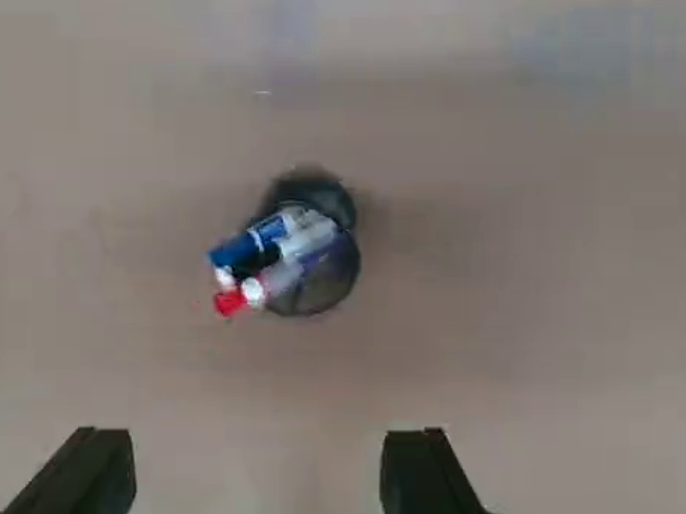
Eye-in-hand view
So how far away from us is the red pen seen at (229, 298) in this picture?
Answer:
39.1 cm.
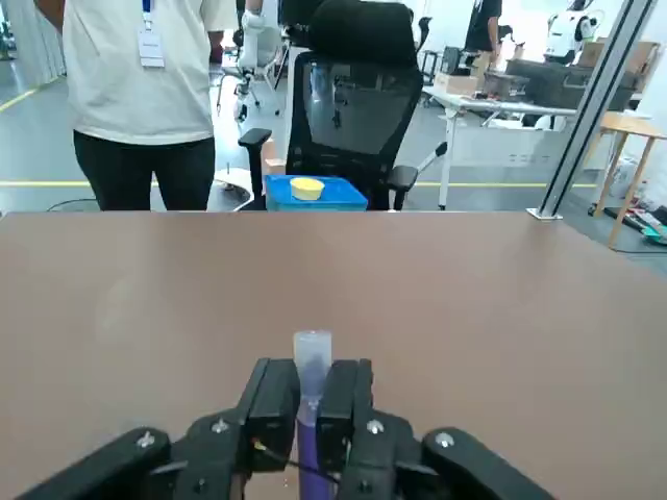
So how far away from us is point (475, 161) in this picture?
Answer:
265.0 cm.
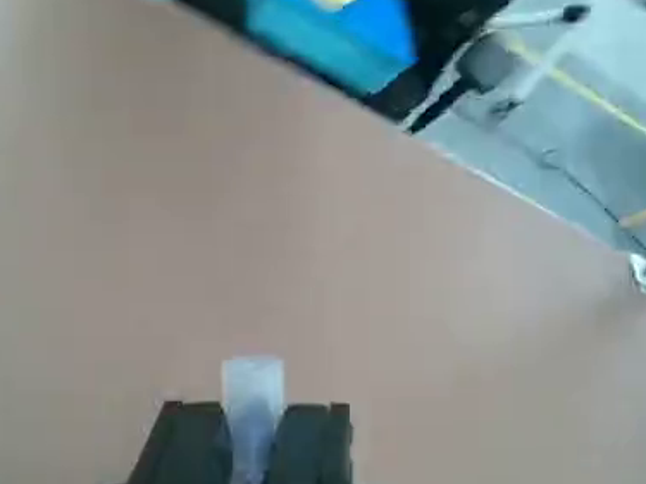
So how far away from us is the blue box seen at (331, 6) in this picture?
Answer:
125.2 cm.
